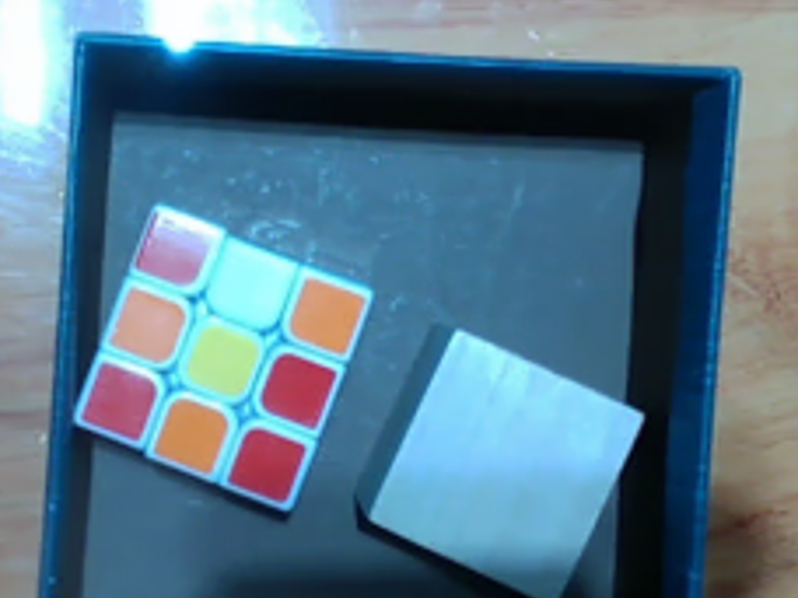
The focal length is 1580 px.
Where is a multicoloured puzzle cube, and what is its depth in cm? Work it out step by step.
Location: (218, 372)
Opposite edges: (114, 313), (331, 402)
Span in the image = sqrt((331 - 114)^2 + (402 - 313)^2) = 235 px
Actual span ≈ 5.4 cm
Distance = focal length * actual span / span in the image = 1580 * 5.4 / 235 = 36.3 cm
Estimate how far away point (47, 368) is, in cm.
42.8
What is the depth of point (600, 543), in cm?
42.0
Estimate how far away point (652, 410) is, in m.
0.390
